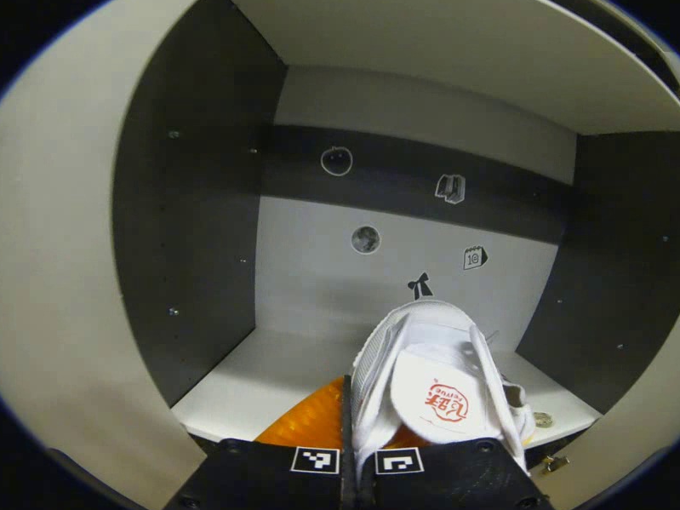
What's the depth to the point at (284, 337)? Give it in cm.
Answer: approx. 39.7 cm
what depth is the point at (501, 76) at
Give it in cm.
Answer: approx. 21.0 cm
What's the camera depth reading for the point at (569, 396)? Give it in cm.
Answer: approx. 21.8 cm
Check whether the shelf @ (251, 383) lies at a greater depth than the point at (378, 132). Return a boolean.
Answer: false
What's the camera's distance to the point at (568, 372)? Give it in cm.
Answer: approx. 24.0 cm
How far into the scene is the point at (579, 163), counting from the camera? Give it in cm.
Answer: approx. 27.5 cm
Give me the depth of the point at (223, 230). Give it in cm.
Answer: approx. 25.5 cm
